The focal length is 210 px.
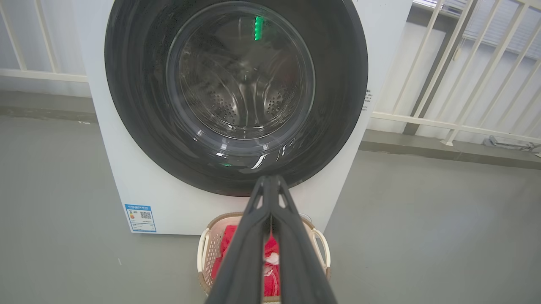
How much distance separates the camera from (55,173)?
76.6cm

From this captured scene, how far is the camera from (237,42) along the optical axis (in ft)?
1.313

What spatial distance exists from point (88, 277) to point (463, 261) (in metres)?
1.096

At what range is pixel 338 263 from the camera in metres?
0.596

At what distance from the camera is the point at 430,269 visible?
23.81 inches

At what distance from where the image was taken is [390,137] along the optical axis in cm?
150.6

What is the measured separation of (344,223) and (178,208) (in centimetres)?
55.4

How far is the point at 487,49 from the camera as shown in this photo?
4.009ft

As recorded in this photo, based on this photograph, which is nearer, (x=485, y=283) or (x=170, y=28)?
(x=170, y=28)

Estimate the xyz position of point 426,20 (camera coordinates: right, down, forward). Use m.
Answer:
(0.917, -0.760, 1.173)

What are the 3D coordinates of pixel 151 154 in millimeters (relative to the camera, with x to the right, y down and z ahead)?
(-252, 14, 427)

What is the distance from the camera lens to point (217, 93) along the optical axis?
46.0cm

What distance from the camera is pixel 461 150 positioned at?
143.2cm

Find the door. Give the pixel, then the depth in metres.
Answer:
(338,84), 0.387 metres

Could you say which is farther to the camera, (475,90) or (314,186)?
(475,90)

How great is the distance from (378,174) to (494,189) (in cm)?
65.8

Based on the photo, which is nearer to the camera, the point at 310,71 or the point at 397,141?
the point at 310,71

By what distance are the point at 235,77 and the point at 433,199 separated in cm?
103.2
